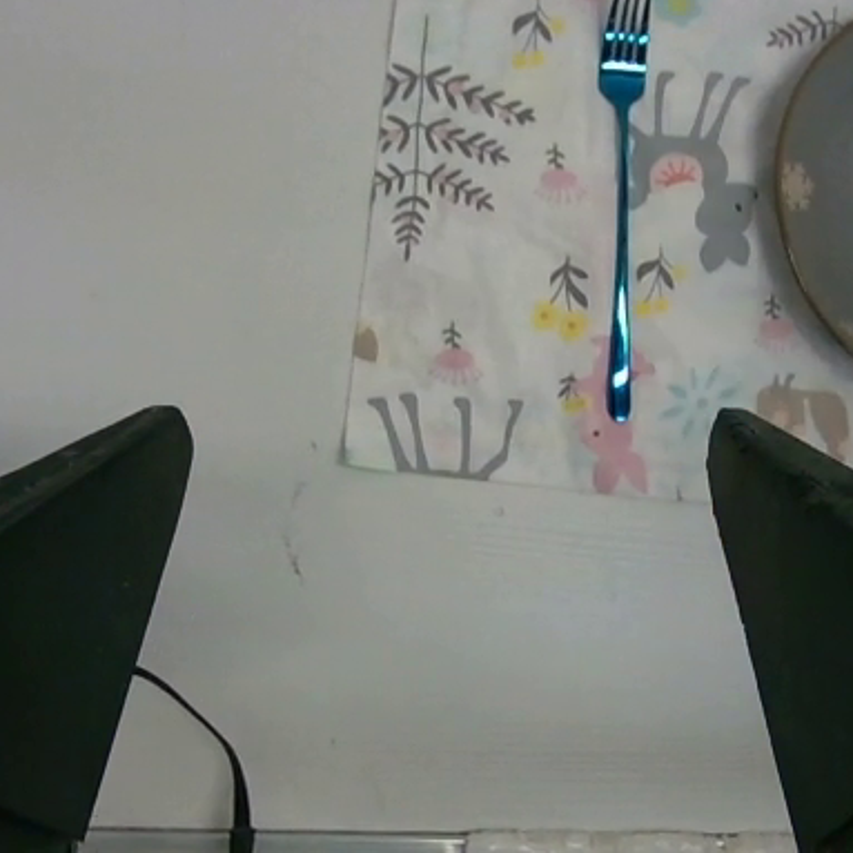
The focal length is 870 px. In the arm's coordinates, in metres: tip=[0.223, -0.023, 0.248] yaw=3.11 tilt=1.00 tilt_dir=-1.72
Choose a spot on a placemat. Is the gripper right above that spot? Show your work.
Placemat: pixel (473, 163)
Going straight down, the gripper lands at: (370, 422)
Gap right in the image ≈ 0.047 m
Gap up in the image ≈ 0.123 m
Image right, in the arm's axes = (cos(yaw), sin(yaw)) = (cos(3.11), sin(3.11)) = (-1.000, 0.032)
Image up, in the arm's axes = (-sin(yaw), cos(yaw)) = (-0.032, -1.000)
Move = gap right × image right + gap up × image up = 0.047 × (-1.000, 0.032) + 0.123 × (-0.032, -1.000) = (-0.051, -0.121) m
Target = tip + move = (0.223, -0.023) + (-0.051, -0.121) = (0.172, -0.144) m
Length of the move = √((-0.051)² + (-0.121)²) = 0.131 m
Lined up (within 0.02 m)? 0.131 ≥ 0.02, so no
